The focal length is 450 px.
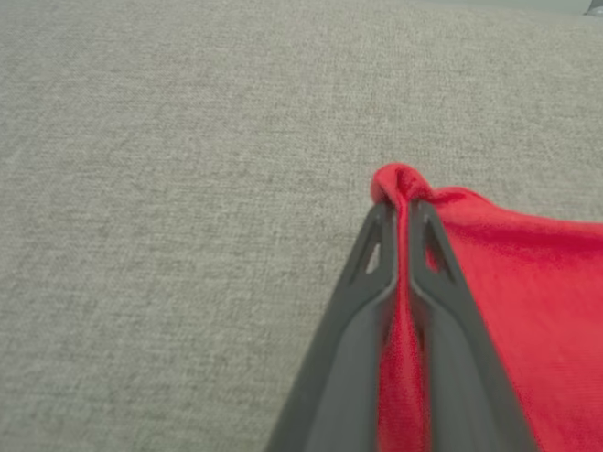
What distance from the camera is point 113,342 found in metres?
0.12

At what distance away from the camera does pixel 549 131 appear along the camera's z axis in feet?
0.47

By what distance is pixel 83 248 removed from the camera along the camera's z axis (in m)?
0.14

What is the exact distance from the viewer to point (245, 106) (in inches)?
6.59

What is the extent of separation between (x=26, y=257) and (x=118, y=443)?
6.1 cm

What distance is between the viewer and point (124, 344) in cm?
11.8

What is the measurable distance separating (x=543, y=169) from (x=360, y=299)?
0.312ft

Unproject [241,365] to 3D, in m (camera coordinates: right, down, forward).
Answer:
(-0.013, 0.032, 0.111)

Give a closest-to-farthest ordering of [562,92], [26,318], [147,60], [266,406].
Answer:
1. [266,406]
2. [26,318]
3. [562,92]
4. [147,60]

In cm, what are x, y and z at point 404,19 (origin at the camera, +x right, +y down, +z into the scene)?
(4.9, -9.9, 20.1)

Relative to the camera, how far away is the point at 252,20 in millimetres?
208

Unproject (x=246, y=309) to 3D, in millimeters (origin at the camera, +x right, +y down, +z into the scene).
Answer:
(-13, 21, 119)

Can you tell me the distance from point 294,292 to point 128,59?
0.13 meters

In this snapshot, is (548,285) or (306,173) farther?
(306,173)

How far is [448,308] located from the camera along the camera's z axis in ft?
0.24

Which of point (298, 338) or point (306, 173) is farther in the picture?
point (306, 173)

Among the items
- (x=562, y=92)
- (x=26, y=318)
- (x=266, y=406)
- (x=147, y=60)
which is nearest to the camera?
(x=266, y=406)

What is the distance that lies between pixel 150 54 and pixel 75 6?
70 millimetres

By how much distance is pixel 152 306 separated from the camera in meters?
0.12

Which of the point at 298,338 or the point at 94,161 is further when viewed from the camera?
the point at 94,161

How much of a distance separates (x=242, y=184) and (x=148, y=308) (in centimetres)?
4.5

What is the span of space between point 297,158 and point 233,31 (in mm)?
91

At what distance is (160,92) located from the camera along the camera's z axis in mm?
177
